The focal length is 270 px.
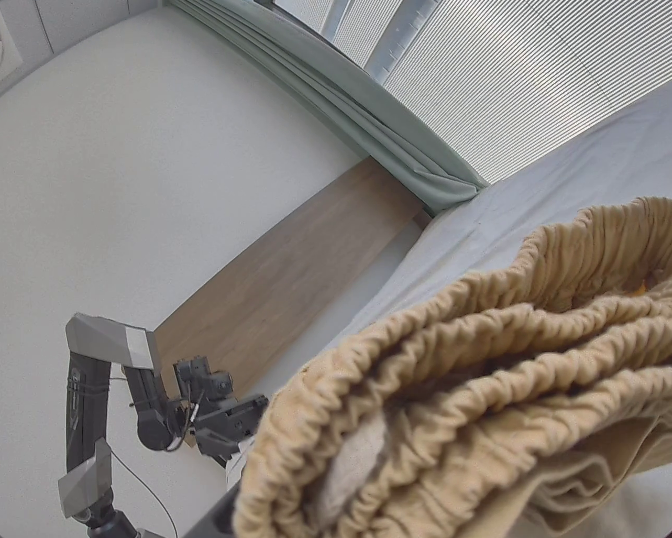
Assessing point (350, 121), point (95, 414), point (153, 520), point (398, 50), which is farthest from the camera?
point (350, 121)

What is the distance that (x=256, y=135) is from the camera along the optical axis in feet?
4.114

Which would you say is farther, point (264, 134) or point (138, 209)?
point (264, 134)

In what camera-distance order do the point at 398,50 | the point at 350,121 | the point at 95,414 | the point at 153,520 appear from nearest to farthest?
the point at 95,414 < the point at 153,520 < the point at 398,50 < the point at 350,121

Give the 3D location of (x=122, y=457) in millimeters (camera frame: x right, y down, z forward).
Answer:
(-789, 672, 690)

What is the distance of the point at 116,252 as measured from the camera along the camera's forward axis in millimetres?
895

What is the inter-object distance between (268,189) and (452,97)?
2.908ft

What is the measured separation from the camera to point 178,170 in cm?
107.6

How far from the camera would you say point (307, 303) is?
1.053 meters

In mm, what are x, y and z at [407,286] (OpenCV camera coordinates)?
(218, 51, 817)

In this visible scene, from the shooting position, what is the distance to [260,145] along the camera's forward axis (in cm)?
124.4

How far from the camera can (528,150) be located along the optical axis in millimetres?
929

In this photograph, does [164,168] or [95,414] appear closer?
[95,414]

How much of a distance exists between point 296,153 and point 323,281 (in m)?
0.667

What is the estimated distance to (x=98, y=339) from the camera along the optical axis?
1.012 feet

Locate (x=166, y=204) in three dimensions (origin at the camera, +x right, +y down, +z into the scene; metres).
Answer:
(-0.705, -0.283, 1.019)

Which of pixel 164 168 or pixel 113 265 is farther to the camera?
pixel 164 168

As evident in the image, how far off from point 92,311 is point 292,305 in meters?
0.783

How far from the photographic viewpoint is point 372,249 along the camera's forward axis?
1.222 meters

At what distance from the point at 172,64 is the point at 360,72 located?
3.601ft

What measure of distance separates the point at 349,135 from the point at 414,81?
1.292 feet

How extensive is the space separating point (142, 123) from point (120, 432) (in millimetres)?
1365

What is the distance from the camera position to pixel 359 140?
126.0 centimetres
